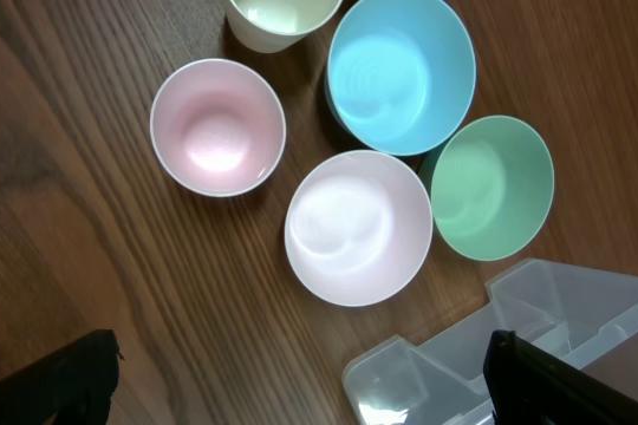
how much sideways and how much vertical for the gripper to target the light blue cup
0.083 m to the right and 0.040 m up

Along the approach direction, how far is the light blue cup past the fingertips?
approx. 0.274 m

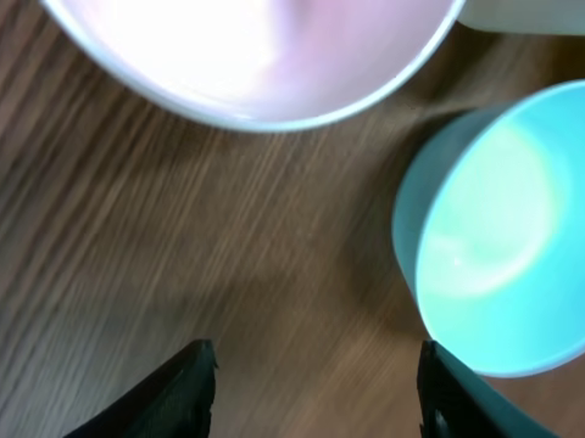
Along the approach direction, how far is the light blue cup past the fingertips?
approx. 0.115 m

